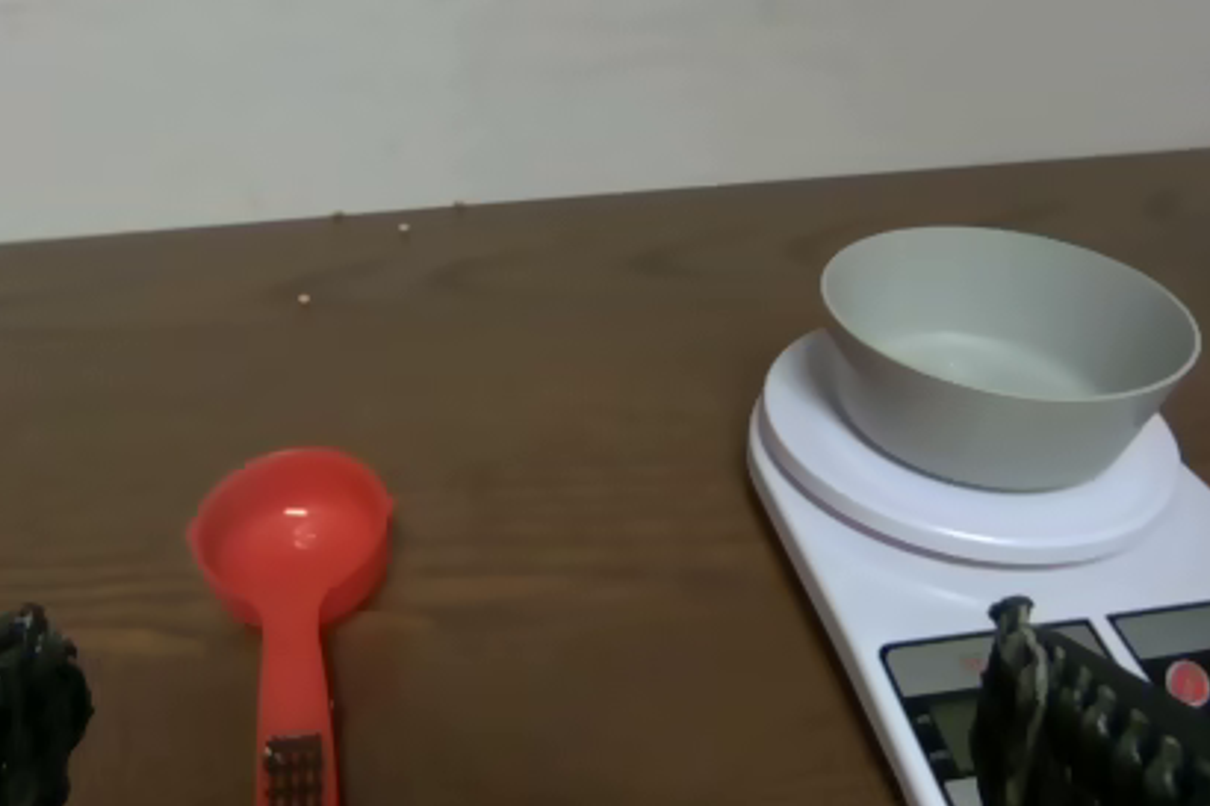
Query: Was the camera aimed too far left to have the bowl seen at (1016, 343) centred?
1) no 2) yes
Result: 2) yes
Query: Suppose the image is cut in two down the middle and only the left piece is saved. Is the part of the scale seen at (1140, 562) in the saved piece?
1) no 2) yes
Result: 1) no
